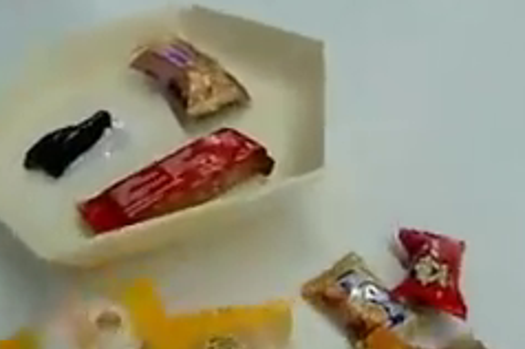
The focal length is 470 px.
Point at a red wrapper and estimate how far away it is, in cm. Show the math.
Position in the image: (226, 157)
Edge pixels: (87, 223), (259, 143)
Apparent size = √((259 - 87)² + (223 - 143)²) = 190 px
True size ≈ 8.7 cm
Depth = focal length · true size / apparent size = 470 · 8.7 / 190 = 21.5 cm
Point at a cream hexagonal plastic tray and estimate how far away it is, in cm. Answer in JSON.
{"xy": [78, 76], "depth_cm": 29.5}
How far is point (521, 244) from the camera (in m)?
0.195
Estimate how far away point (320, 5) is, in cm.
40.0
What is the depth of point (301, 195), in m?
0.221
